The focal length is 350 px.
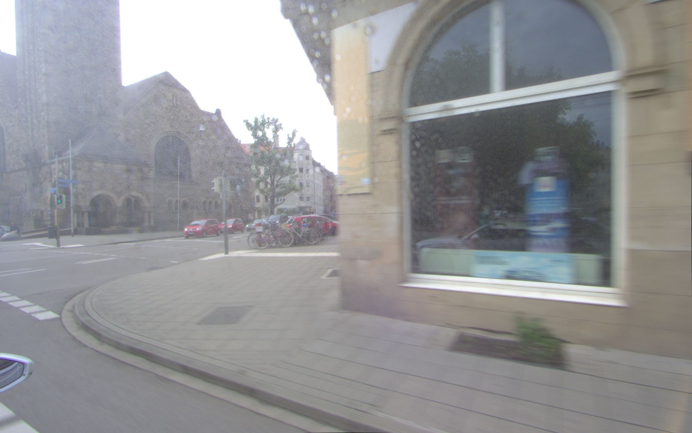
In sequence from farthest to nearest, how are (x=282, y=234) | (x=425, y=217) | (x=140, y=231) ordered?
(x=140, y=231), (x=282, y=234), (x=425, y=217)

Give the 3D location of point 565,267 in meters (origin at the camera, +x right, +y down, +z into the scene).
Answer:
(2.44, 0.48, 3.94)

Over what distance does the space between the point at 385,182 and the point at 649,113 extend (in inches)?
105

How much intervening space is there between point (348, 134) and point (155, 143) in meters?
48.0

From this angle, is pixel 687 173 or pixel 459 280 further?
pixel 459 280

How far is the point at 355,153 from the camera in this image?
15.8 feet

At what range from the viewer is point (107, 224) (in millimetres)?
38666

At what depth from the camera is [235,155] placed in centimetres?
6250

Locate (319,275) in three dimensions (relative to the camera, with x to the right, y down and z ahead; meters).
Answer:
(-0.58, 1.10, 7.68)

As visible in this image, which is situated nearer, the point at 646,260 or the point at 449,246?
the point at 646,260

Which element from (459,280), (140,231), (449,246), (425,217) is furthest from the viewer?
(140,231)

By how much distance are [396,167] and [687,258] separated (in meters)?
2.91

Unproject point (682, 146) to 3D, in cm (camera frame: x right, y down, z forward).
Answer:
(297, -65, 312)

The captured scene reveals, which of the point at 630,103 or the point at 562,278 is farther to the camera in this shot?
the point at 562,278

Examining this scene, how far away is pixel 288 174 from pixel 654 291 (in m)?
78.8

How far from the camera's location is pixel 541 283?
13.0 feet

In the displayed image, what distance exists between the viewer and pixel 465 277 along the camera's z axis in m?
4.55

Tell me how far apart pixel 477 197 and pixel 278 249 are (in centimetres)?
1140

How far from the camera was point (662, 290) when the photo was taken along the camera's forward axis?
3214 millimetres

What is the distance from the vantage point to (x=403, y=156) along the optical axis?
4.61 m

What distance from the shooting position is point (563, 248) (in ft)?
13.6

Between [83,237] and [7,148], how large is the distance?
2627cm

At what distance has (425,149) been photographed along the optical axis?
49.0 ft
